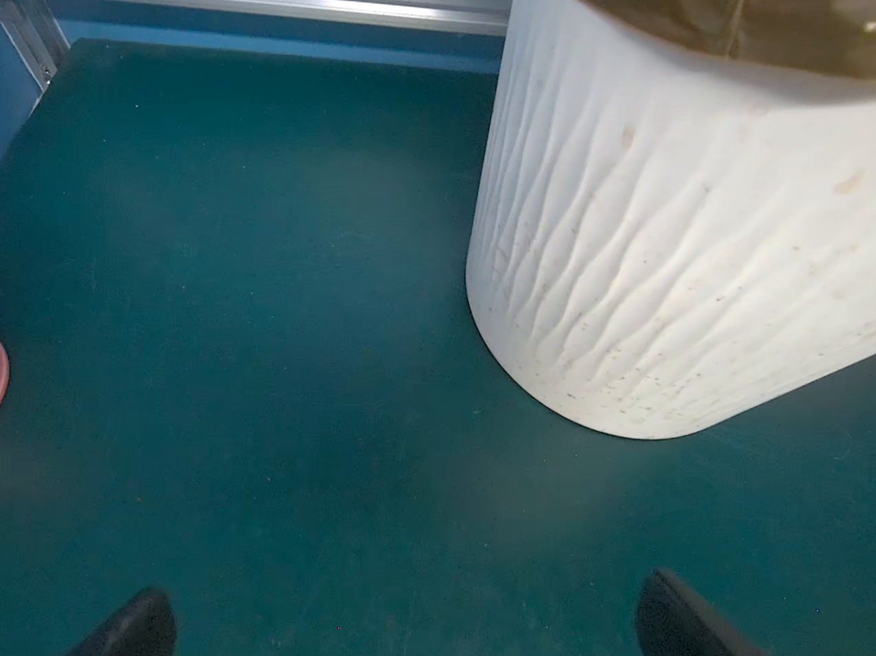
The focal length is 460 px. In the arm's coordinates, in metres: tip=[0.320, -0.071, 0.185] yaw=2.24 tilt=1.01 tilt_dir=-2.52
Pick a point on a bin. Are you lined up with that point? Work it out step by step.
Bin: pixel (710, 241)
Spot straight below the gripper: (368, 625)
Gap right in the picture ≈ 0.109 m
Gap up in the picture ≈ 0.101 m
Picture right, in the arm's axes = (cos(yaw), sin(yaw)) = (cos(2.24), sin(2.24)) = (-0.620, 0.784)
Picture up, in the arm's axes = (-sin(yaw), cos(yaw)) = (-0.784, -0.620)
Move = gap right * picture right + gap up * picture up = 0.109 * (-0.620, 0.784) + 0.101 * (-0.784, -0.620) = (-0.147, 0.023) m
New position = tip + move = (0.320, -0.071) + (-0.147, 0.023) = (0.173, -0.048) m
Length of the move = sqrt((-0.147)^2 + 0.023^2) = 0.149 m
Lined up (within 0.02 m)? 0.149 >= 0.02, so no
